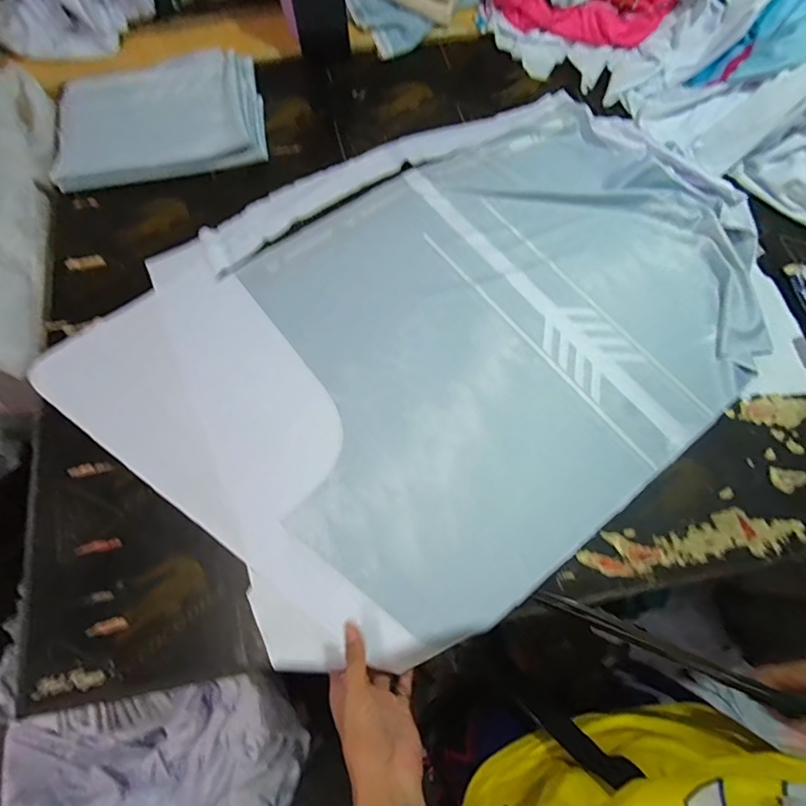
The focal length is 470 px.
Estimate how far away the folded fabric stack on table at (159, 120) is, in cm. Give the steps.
Opposite edges: (57, 140), (263, 102)
Real span ≈ 31.9 cm
Apparent span = √((263 - 57)² + (140 - 102)²) = 209 px
Depth = focal length × real span / apparent span = 470 × 31.9 / 209 = 71.7 cm
